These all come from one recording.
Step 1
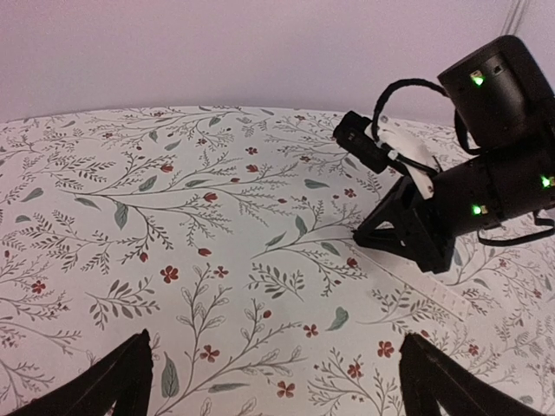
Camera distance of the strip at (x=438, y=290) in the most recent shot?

The depth is 27.4 centimeters.

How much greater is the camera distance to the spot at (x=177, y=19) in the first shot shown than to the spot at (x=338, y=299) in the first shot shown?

Close to 12.0 centimeters.

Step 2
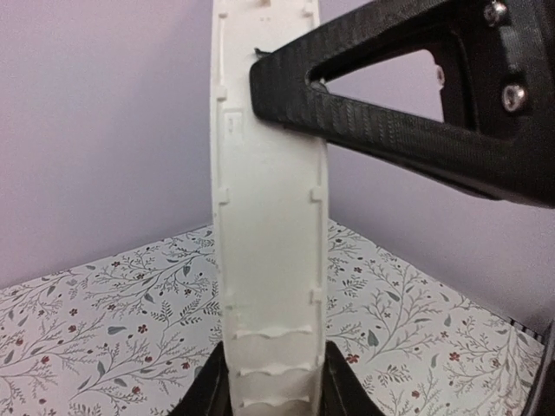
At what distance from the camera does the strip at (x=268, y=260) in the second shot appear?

Roughly 7.6 centimeters.

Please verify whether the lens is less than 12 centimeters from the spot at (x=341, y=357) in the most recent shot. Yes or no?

Yes

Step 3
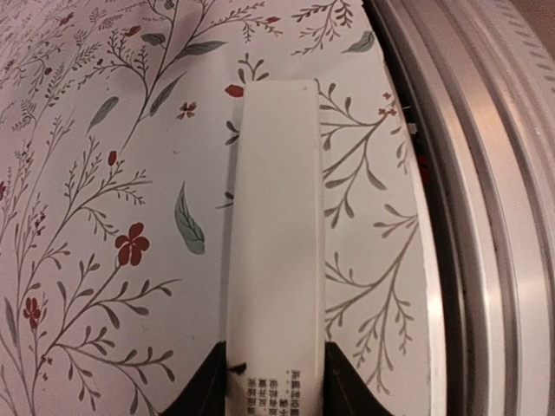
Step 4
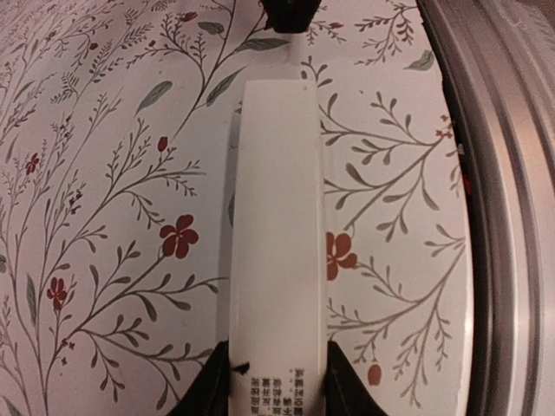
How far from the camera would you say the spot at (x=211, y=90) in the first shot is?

The spot at (x=211, y=90) in the first shot sits about 47.4 centimeters away.

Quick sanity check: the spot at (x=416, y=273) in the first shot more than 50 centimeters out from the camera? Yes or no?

No

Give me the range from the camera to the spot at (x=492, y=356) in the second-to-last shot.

I'd say 8.8 centimeters.

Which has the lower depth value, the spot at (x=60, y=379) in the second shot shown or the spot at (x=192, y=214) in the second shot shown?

The spot at (x=60, y=379) in the second shot shown, by the look of it.

